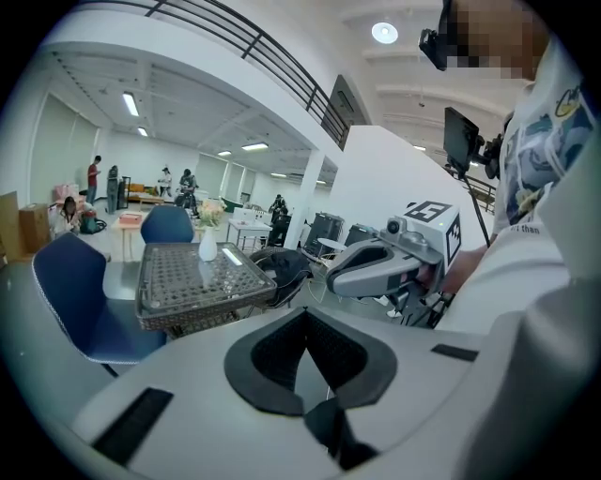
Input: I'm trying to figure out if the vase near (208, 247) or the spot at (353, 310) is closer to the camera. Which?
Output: the vase near (208, 247)
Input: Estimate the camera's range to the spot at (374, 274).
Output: approx. 0.13 meters
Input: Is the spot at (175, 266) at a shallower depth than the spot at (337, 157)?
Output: yes
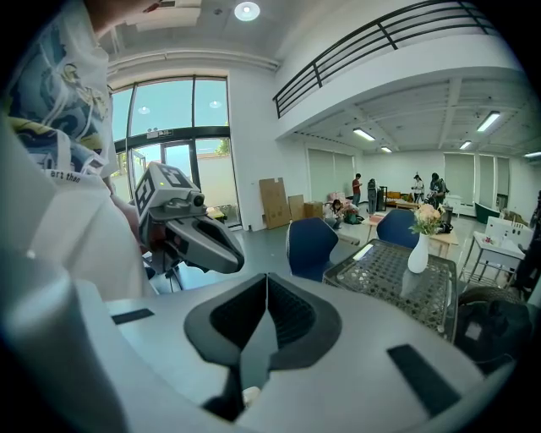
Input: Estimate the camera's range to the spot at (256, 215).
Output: approx. 3.48 meters
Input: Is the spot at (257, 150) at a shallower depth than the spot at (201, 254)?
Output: no
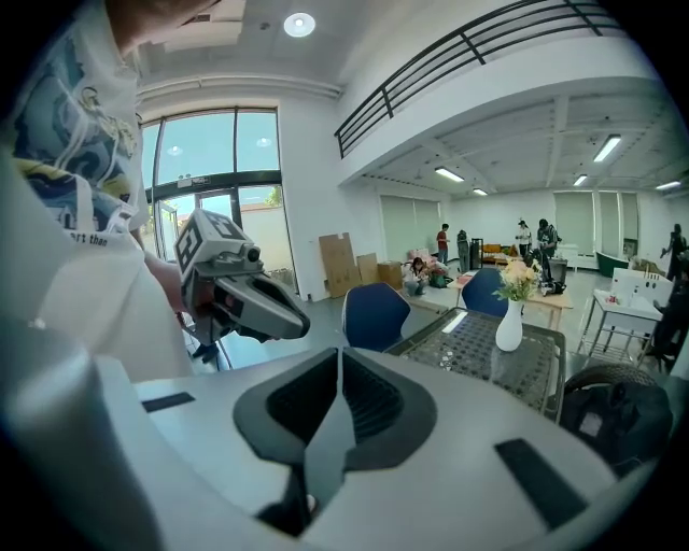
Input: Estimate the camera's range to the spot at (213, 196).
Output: approx. 2.64 meters
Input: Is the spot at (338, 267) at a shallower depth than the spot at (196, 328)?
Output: no
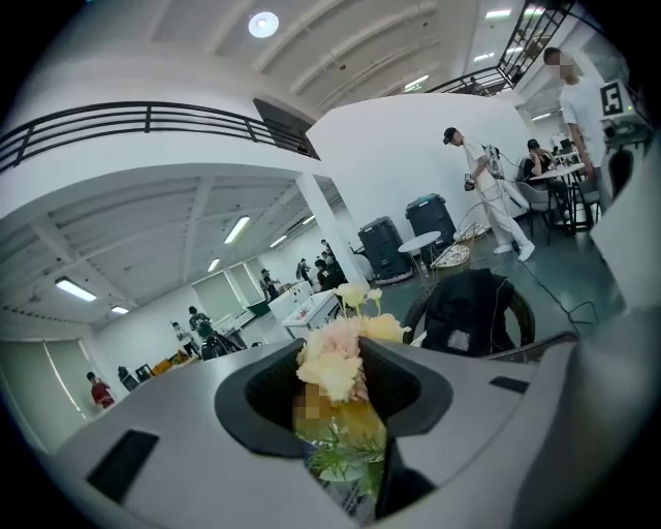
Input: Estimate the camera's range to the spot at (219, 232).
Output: approx. 3.25 meters
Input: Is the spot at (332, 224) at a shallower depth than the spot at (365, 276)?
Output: yes
